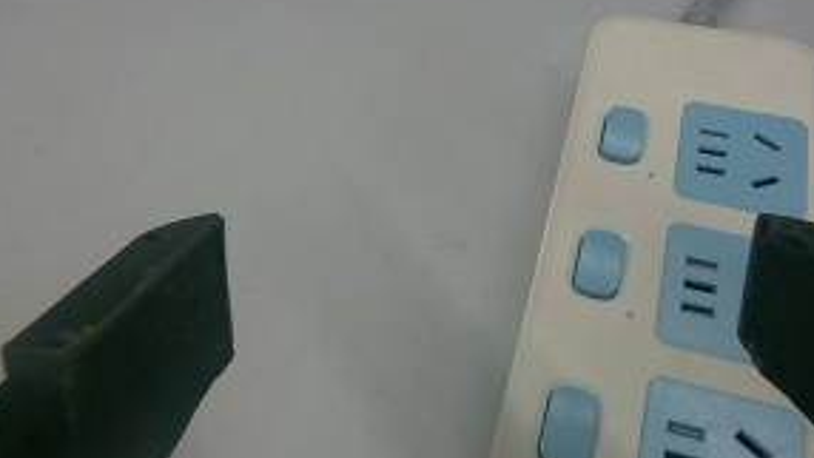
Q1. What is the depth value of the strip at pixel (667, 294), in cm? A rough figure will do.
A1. 15 centimetres

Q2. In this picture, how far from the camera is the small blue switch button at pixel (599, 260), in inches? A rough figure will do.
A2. 6 inches

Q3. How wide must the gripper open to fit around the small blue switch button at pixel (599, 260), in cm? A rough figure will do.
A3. 1 centimetre

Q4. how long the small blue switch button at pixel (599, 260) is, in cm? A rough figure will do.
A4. 2 centimetres

